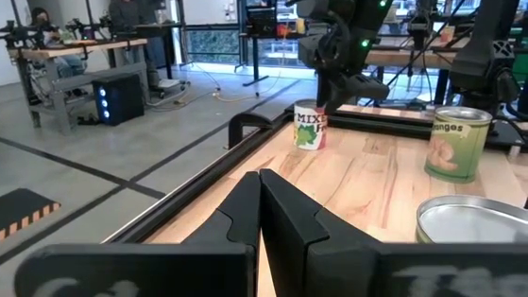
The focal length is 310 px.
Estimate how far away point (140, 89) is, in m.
3.668
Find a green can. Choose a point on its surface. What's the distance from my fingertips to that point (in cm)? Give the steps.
Where the fingertips would meet: at (257, 183), depth: about 11.0 cm
Green can: at (459, 131), depth: about 43.2 cm
Ahead = object depth - fingertip depth = 43.2 - 11.0 = 32.2 cm
Right of the fingertips: about 31.9 cm
Down from the fingertips: about -1.6 cm
Distance = sqrt(ahead^2 + right^2 + down^2) = sqrt(32.2^2 + 31.9^2 + (-1.6)^2) = 45.4 cm
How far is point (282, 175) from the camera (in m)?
0.502
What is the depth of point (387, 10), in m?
0.437
